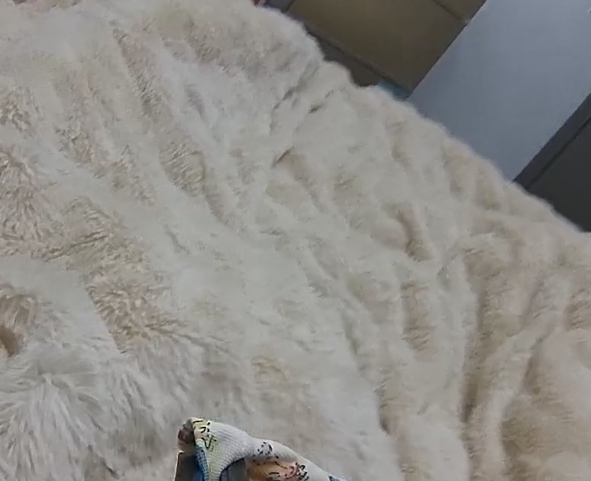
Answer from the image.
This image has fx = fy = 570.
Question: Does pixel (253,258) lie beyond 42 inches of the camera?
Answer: No.

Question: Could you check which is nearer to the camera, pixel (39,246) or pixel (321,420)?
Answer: pixel (39,246)

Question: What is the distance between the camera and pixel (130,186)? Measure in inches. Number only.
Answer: 16.4

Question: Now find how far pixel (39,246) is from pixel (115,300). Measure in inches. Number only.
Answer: 2.1

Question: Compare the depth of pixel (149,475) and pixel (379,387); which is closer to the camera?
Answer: pixel (149,475)

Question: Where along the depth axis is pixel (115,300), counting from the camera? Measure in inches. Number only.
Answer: 10.9

